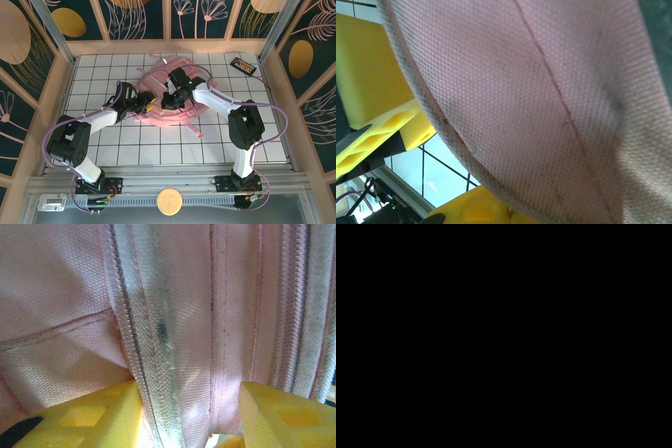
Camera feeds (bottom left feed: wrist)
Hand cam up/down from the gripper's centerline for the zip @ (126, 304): up
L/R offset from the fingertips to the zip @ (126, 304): left by 0.02 metres
